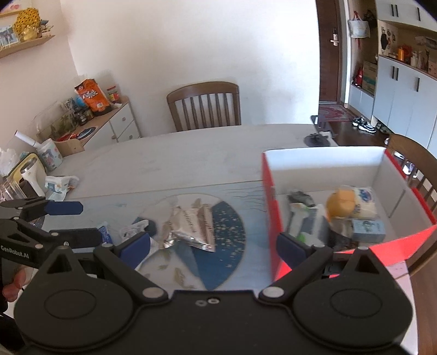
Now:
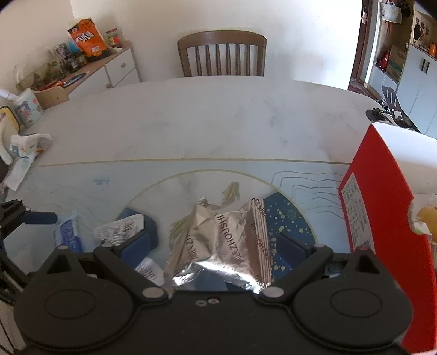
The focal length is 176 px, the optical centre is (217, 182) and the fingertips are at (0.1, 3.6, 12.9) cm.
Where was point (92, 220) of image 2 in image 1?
[117, 225]
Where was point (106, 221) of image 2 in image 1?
[126, 225]
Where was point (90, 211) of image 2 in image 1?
[115, 221]
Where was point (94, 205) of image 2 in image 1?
[118, 217]
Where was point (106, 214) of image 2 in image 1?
[125, 222]
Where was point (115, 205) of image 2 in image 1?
[131, 216]
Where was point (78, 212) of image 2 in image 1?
[107, 222]
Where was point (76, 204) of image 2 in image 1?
[105, 218]
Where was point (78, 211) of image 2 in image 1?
[107, 221]
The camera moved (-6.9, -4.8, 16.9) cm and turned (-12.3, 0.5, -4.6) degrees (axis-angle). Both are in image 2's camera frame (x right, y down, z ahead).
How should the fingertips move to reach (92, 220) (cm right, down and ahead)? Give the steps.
Match in image 1: (117, 225)
Lens distortion: noticeable, but triangulation still works here
Corrected for the turn = (117, 225) rotated by (12.3, -0.5, 4.6) degrees = (116, 179)
Parallax in y = 179 - 220 = -41 px
Pixels from centre = 179 - 182 = -3 px
Depth = (focal length · move down - pixels from centre · move ahead) / parallax = (176 · (-4.8) - (-3) · 16.9) / (-41) = (-844.8 - (-50.7)) / (-41) = -794.1 / (-41) = 19.4 cm
Right of the camera ≈ -17.2 cm
Down from the camera ≈ 5.2 cm
Offset = (right, down, depth) - fingertips = (-17.2, 5.2, 19.4) - (0.1, 3.6, 12.9) = (-17.3, 1.6, 6.5) cm
Between the fingers? no
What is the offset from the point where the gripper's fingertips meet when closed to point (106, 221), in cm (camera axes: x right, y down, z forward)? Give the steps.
Match in image 1: (126, 225)
Lens distortion: noticeable, but triangulation still works here
Corrected for the turn = (126, 225) rotated by (12.3, -0.5, 4.6) degrees = (125, 179)
Parallax in y = 179 - 221 = -42 px
Pixels from centre = 179 - 182 = -3 px
Depth = (focal length · move down - pixels from centre · move ahead) / parallax = (176 · (-4.8) - (-3) · 16.9) / (-42) = (-844.8 - (-50.7)) / (-42) = -794.1 / (-42) = 18.9 cm
Right of the camera ≈ -14.2 cm
Down from the camera ≈ 5.0 cm
Offset = (right, down, depth) - fingertips = (-14.2, 5.0, 18.9) - (0.1, 3.6, 12.9) = (-14.3, 1.4, 6.0) cm
Between the fingers? no
